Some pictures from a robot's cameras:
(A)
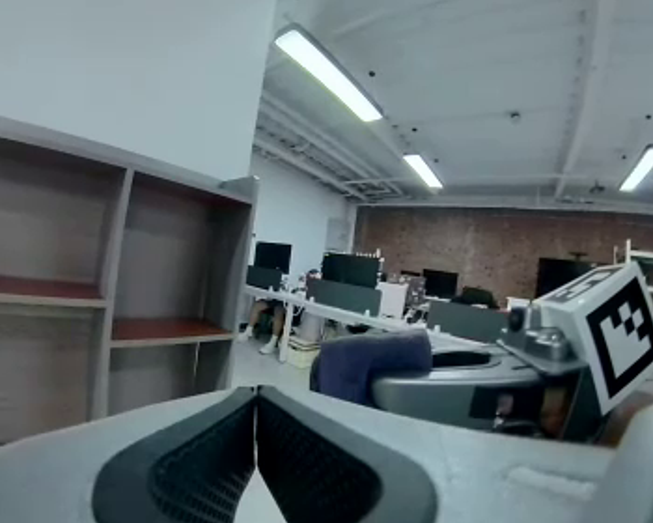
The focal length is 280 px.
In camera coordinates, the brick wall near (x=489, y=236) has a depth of 490 centimetres.
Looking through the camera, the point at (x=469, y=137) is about 329 centimetres away.
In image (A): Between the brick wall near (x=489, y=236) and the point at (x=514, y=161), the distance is 154 centimetres.
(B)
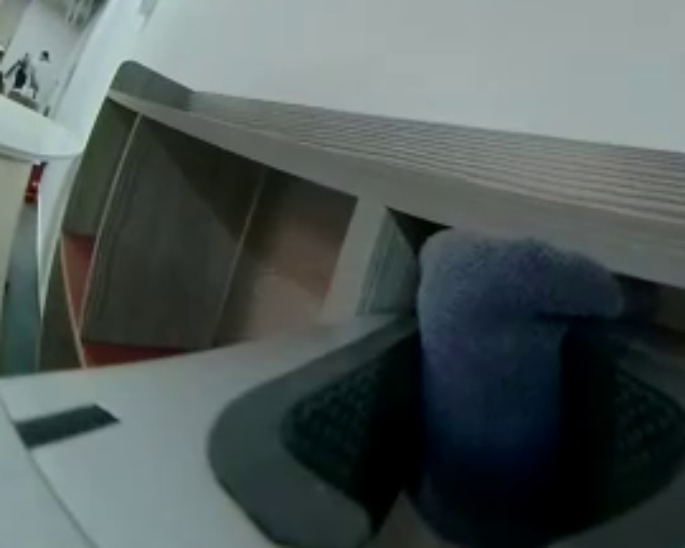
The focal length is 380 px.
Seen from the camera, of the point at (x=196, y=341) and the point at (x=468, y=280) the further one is the point at (x=196, y=341).
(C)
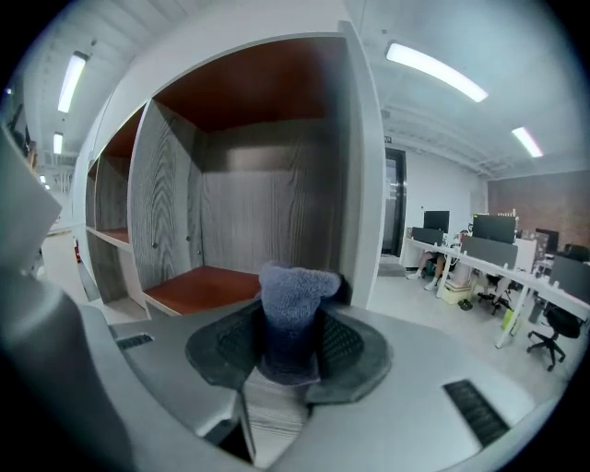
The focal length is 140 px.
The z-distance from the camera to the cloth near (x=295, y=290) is 7 centimetres.
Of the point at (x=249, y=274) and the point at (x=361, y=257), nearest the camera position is the point at (x=361, y=257).
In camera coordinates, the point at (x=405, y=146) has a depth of 233 centimetres.
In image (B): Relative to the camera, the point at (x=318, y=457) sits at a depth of 8 centimetres.
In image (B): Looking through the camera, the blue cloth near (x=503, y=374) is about 9 centimetres away.
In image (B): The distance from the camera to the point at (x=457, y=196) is 9 centimetres.
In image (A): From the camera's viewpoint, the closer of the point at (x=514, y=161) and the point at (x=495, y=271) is the point at (x=514, y=161).
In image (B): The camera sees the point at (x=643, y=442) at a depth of 6 centimetres.
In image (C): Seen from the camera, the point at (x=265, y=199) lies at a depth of 22 centimetres.
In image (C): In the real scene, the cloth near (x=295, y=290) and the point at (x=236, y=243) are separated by 19 centimetres, point to point.
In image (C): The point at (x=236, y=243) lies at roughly 24 centimetres from the camera.
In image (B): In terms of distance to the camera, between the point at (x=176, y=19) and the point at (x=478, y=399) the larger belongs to the point at (x=176, y=19).
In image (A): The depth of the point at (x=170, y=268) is 54 centimetres.
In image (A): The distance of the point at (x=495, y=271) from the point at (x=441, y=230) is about 121 centimetres.
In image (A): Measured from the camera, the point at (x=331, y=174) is 489 centimetres away.
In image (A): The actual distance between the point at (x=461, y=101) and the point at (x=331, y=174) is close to 263 centimetres.
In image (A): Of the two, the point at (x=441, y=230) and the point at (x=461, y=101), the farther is the point at (x=441, y=230).
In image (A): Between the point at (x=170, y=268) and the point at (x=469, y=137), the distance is 380 centimetres.
